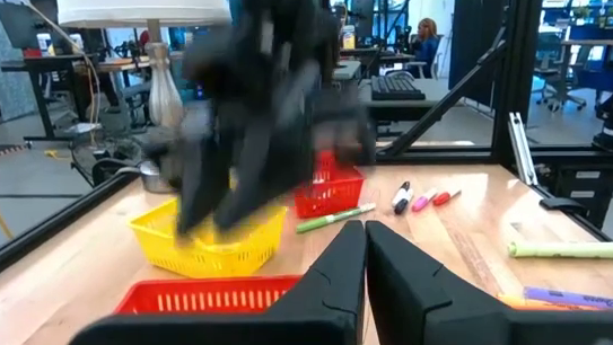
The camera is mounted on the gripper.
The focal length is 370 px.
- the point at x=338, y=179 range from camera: 1.9 ft.
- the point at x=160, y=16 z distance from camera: 1.8 ft.
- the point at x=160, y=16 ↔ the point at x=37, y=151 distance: 13.3 ft.
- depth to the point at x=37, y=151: 12.3 ft.
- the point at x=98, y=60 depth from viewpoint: 12.1 ft.
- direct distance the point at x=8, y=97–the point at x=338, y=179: 17.0 ft.
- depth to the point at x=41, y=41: 12.0 ft.
